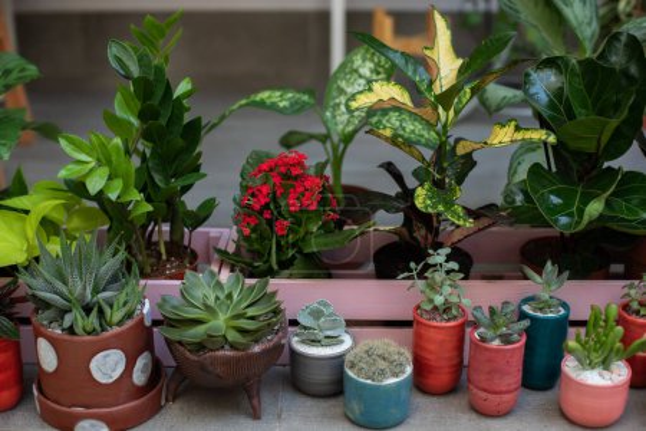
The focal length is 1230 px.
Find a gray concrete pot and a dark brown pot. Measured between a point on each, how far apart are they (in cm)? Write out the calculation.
Gray concrete pot: pixel (317, 367), depth ~ 134.2 cm
Dark brown pot: pixel (86, 351), depth ~ 126.3 cm
Offset across the image ~ 23.9 cm
Depth offset = 134.2 - 126.3 = 7.9 cm
Total distance = sqrt(offset across the image**2 + depth offset**2) = sqrt(23.9**2 + 7.9**2) = 25.2 cm
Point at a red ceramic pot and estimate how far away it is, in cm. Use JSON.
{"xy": [438, 352], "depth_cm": 133.0}
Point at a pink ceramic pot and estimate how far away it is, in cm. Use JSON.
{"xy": [494, 375], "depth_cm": 130.0}
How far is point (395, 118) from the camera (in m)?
1.45
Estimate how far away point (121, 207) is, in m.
1.39
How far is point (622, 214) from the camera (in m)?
1.31
